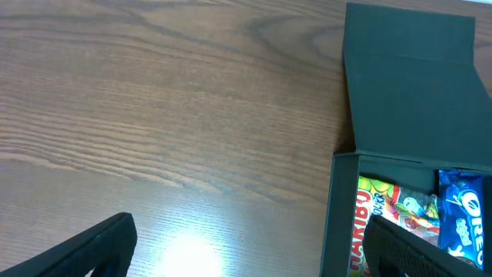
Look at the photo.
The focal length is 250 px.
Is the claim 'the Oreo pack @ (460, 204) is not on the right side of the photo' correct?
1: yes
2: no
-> 2: no
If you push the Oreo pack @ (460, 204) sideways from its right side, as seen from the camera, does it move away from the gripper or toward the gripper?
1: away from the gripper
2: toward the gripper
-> 2: toward the gripper
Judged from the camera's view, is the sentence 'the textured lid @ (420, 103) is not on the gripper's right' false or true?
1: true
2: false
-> 2: false
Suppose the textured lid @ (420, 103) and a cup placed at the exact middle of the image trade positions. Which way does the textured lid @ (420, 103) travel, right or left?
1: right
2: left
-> 2: left
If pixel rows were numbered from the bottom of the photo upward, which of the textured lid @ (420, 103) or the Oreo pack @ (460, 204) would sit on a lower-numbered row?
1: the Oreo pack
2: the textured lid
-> 1: the Oreo pack
